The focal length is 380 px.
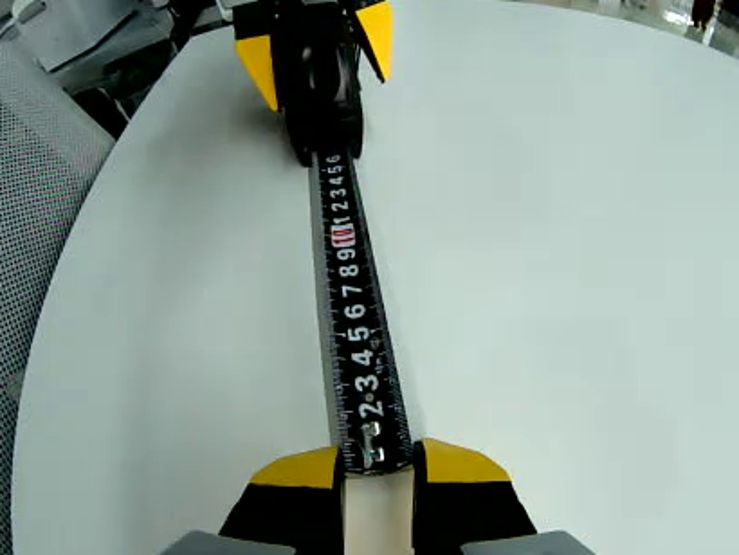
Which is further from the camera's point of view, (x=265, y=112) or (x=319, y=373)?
(x=265, y=112)

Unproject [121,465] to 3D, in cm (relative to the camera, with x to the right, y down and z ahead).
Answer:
(-10.4, 8.0, 12.2)

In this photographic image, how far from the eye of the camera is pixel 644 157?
19.8 cm

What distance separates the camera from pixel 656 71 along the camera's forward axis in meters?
0.278

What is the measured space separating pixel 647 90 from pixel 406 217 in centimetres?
28.5

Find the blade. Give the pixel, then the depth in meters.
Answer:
(350,312), 0.145 meters

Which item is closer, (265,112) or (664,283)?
(664,283)

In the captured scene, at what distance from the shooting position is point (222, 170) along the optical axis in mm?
215

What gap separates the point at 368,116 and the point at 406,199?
0.275 feet

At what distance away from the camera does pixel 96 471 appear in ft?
0.392

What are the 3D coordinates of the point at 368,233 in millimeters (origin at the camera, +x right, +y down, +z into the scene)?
(0, -20, 175)

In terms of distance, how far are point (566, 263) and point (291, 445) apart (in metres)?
0.140

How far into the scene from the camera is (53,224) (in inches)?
8.79

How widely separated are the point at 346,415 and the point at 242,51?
211mm

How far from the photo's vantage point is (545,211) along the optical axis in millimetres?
177

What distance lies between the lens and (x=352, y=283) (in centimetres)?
15.4

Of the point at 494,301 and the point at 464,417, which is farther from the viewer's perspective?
the point at 494,301

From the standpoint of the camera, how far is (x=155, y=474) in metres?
0.120
